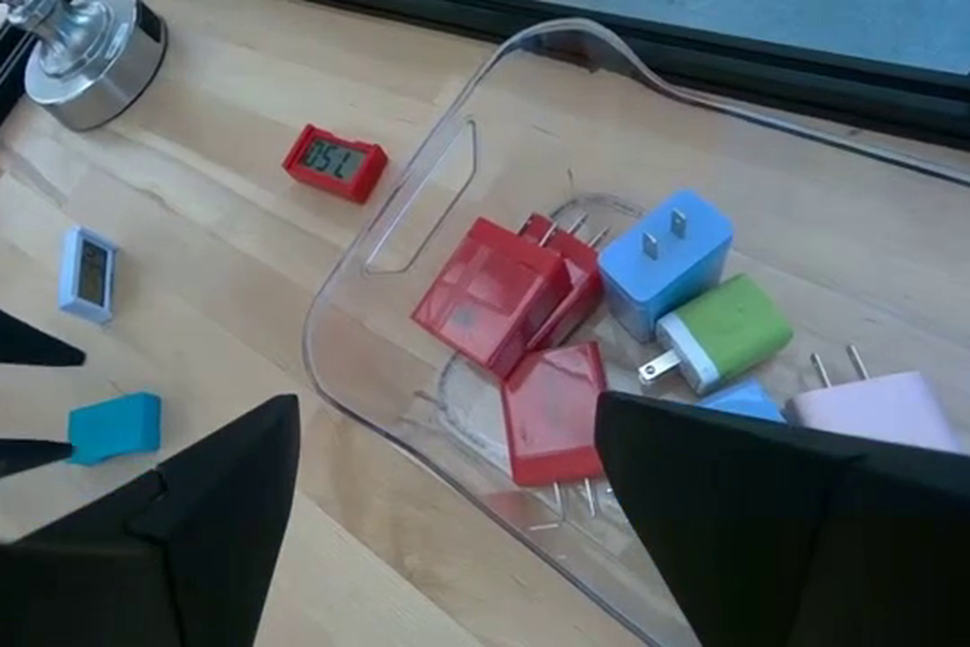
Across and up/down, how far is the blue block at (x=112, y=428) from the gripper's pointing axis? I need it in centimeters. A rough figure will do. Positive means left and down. (19, 13)
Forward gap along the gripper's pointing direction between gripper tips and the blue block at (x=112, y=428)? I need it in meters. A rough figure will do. 0.22
